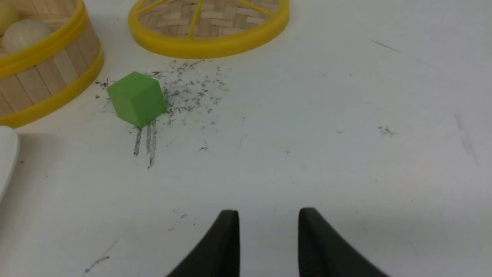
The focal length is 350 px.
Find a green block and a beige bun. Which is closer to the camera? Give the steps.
Green block: at (136, 97), depth ≈ 30.6 cm
Beige bun: at (25, 35), depth ≈ 35.5 cm
Comparison: 30.6 < 35.5
Closer: green block
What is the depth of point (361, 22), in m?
0.45
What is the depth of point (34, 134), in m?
0.33
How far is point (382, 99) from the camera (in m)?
0.33
